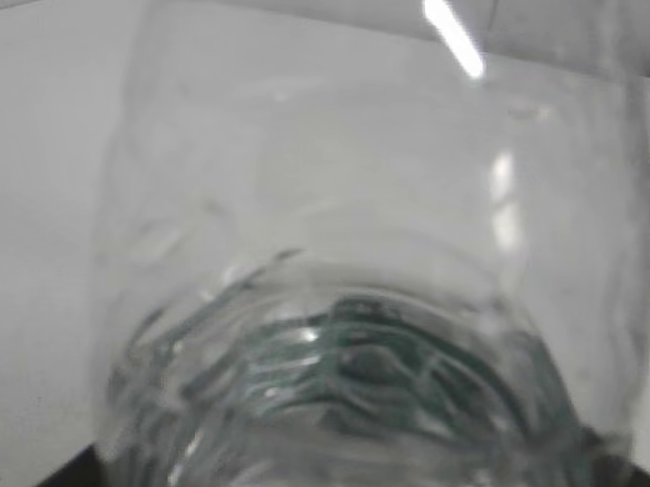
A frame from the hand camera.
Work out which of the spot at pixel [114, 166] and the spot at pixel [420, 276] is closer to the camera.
spot at pixel [420, 276]

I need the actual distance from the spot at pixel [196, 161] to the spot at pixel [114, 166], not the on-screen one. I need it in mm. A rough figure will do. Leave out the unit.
40

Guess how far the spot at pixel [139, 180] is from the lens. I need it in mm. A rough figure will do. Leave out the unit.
295

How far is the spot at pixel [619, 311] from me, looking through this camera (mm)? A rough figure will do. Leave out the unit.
249

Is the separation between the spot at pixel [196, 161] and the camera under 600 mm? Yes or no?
Yes.

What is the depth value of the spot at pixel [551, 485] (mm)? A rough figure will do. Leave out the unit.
77

